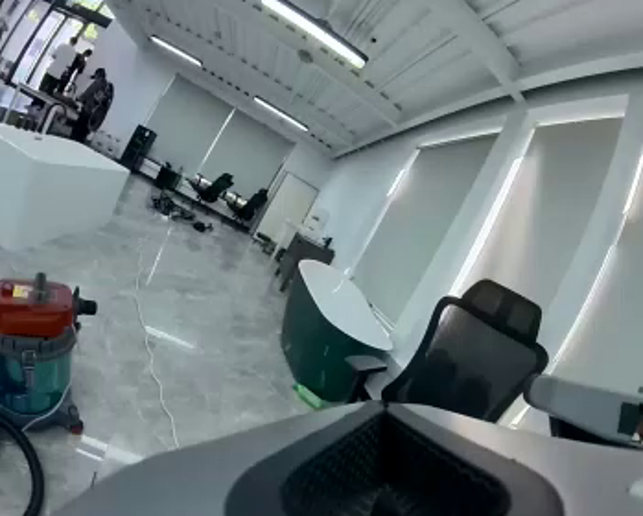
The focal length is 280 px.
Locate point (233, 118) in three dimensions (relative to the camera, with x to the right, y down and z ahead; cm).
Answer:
(-171.9, -259.6, 498.9)

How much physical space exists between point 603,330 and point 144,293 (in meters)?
2.725

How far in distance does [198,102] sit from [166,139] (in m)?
0.884

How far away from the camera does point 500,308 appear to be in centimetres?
99.4

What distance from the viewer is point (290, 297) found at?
7.420 ft

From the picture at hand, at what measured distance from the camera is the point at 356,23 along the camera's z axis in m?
2.334

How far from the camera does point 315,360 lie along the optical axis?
170.1 centimetres

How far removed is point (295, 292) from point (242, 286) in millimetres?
1152

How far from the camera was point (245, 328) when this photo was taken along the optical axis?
218.9 cm

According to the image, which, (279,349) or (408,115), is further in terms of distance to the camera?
(408,115)

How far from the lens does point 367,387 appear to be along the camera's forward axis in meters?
1.900

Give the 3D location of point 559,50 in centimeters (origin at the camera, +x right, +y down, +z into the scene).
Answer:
(162.9, -157.3, 129.1)

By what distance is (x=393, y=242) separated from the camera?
9.756 feet

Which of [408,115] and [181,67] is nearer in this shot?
[408,115]

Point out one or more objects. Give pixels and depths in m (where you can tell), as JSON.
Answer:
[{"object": "dark green tub", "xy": [328, 340], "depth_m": 1.648}, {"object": "canister", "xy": [30, 347]}]

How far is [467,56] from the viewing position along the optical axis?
1961mm

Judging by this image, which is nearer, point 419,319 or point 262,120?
point 419,319

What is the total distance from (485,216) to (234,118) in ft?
15.971
